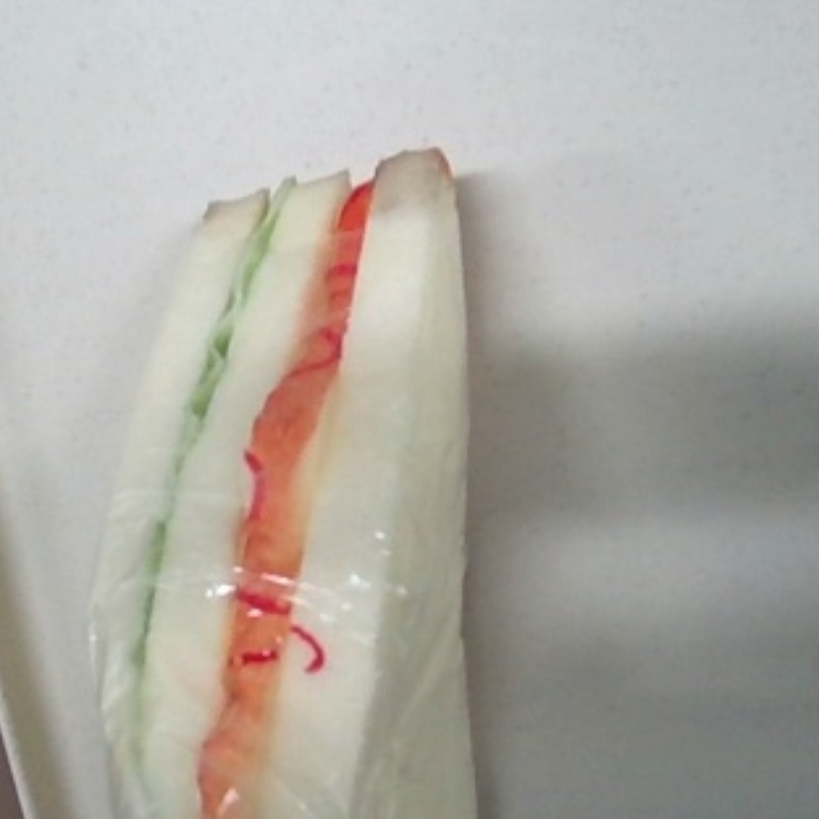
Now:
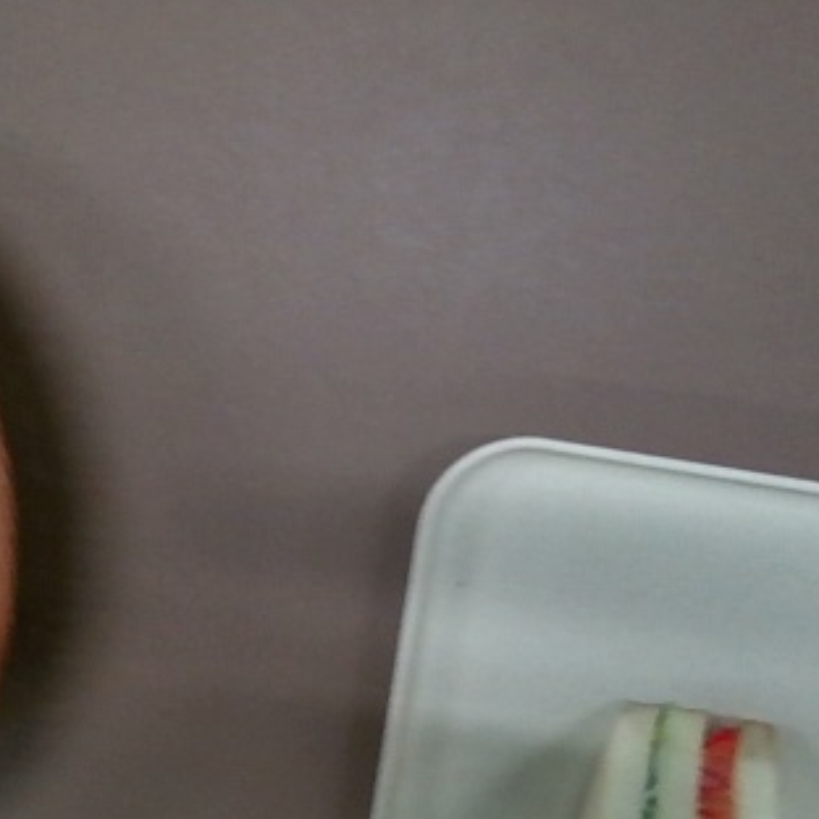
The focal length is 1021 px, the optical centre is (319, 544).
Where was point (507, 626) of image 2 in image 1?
[30, 167]
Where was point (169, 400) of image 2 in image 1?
out of view
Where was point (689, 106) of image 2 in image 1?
out of view
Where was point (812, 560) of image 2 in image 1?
out of view
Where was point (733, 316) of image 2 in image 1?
out of view
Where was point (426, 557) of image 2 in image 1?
out of view
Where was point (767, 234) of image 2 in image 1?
out of view
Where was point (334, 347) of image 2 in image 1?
out of view
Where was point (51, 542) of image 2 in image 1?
out of view
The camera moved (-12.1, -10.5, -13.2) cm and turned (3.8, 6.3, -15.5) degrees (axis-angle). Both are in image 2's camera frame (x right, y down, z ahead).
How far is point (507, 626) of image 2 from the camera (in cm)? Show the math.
Match in image 1: (30, 167)
Lens distortion: small
Corrected for the turn = (30, 167) rotated by (-3.8, -6.3, 15.5) degrees = (20, 152)
Disparity in x = 20 - 507 = -487 px
Pixels from centre = 20 - 319 = -299 px
Depth = (focal length × move right - pixels from centre × move ahead) / disparity = (1021 × (-12.1) - (-299) × (-13.2)) / (-487) = (-12354.1 - 3946.8) / (-487) = -16300.9 / (-487) = 33.5 cm
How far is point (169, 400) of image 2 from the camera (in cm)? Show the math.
Match in image 1: out of view, so can't triangulate
Depth ≈ 34.5 cm
